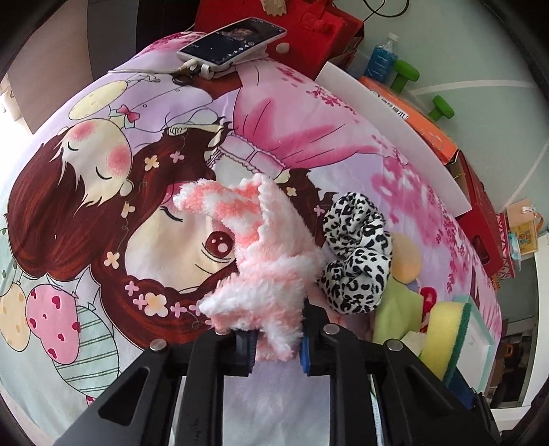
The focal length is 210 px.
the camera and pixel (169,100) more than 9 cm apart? Yes.
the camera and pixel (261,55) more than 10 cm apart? Yes.
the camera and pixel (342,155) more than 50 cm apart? No.
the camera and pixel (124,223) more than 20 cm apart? No.
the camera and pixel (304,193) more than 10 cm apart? Yes.
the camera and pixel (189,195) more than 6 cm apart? Yes.
